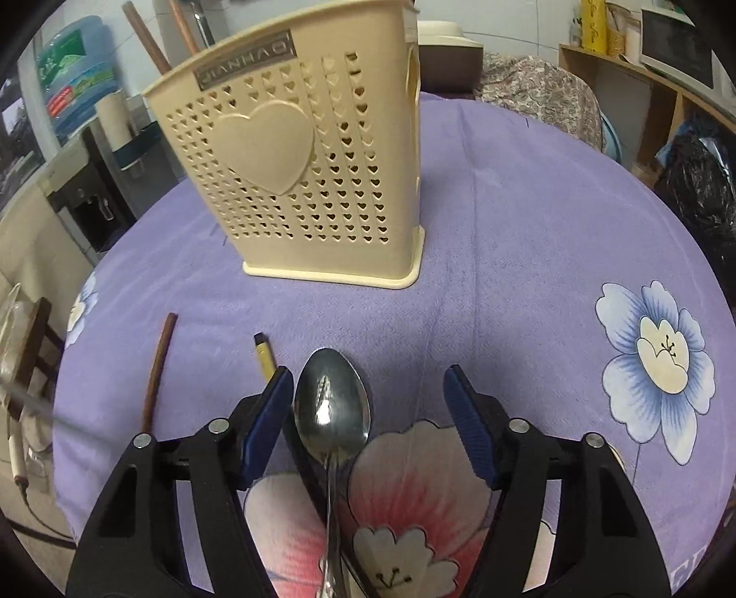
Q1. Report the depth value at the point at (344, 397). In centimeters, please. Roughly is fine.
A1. 12

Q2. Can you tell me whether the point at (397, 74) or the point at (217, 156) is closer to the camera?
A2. point at (397, 74)

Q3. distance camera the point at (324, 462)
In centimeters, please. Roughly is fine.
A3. 11

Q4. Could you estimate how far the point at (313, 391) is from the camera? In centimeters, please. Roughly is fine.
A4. 12

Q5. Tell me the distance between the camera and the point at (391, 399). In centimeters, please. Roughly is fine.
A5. 13

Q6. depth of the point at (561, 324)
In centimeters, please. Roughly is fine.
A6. 14

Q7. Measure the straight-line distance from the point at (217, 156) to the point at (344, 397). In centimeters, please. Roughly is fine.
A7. 14

